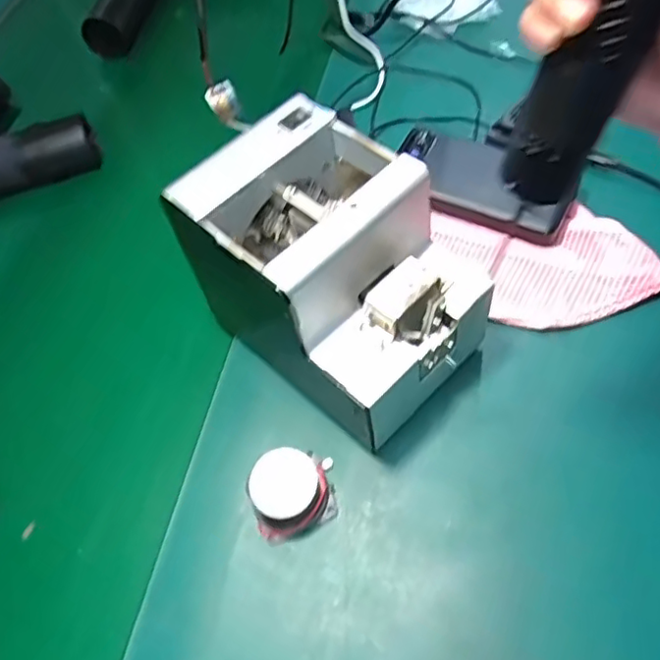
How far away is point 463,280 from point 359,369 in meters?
0.10

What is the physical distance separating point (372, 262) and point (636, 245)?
0.22 m

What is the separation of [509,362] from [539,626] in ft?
0.58

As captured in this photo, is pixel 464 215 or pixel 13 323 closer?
pixel 464 215

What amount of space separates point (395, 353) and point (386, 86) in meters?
0.37

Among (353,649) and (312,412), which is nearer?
(353,649)

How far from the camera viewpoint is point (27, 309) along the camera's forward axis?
0.72m

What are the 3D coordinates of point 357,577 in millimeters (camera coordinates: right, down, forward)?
(18, 158, 396)

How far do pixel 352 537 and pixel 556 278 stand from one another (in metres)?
0.27

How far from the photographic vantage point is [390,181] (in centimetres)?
37.5

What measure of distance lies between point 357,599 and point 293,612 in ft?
0.14

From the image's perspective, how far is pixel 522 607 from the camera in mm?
383

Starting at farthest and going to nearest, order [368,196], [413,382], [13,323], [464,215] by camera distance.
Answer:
1. [13,323]
2. [464,215]
3. [413,382]
4. [368,196]

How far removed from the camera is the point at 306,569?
404 mm

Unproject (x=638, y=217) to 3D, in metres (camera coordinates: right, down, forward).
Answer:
(0.283, -0.103, 0.568)

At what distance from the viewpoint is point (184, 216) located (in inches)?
15.07

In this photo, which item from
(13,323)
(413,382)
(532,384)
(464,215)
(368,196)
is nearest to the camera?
(368,196)

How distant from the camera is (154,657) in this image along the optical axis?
375mm

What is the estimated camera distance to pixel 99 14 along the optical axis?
74.1 centimetres

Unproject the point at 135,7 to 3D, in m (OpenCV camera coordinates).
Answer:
(-0.243, -0.402, 0.774)

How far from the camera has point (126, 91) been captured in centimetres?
82.7

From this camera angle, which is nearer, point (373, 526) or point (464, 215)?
point (373, 526)

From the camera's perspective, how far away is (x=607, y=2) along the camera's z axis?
20.8 cm
